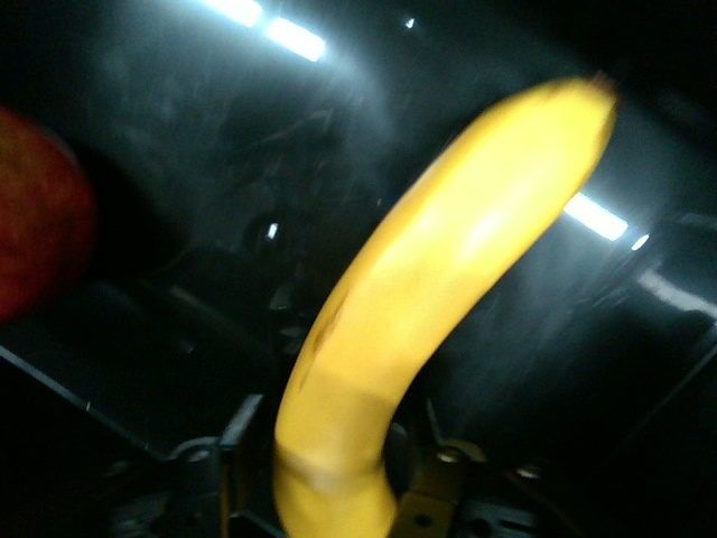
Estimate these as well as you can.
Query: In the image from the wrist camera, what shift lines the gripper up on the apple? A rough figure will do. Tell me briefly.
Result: Just 83 mm left and 85 mm up.
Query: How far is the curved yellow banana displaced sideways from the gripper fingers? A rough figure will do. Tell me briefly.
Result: Just about 39 mm right.
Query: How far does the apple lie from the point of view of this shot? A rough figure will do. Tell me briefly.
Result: About 128 mm from the camera.
